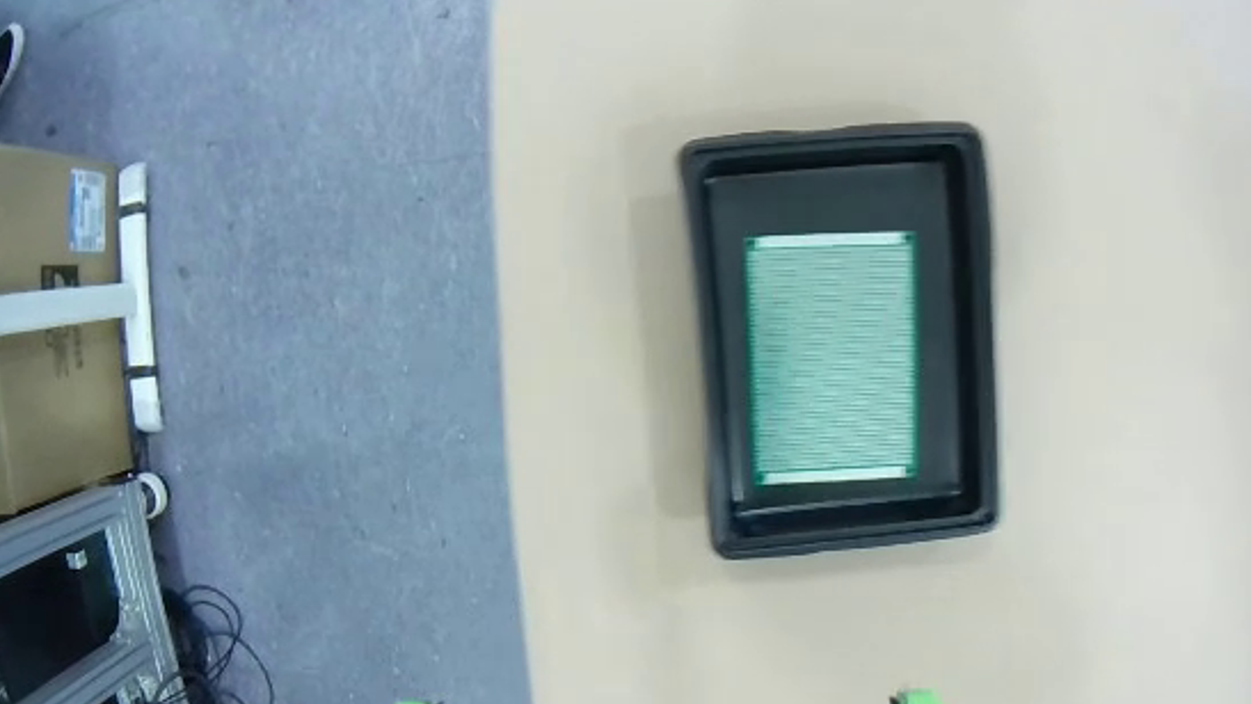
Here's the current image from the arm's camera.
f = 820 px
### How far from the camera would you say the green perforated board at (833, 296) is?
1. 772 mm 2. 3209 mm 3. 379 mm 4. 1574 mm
3

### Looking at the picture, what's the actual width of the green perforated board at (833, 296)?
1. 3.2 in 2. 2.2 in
1

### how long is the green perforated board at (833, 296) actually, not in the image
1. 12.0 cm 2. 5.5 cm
1

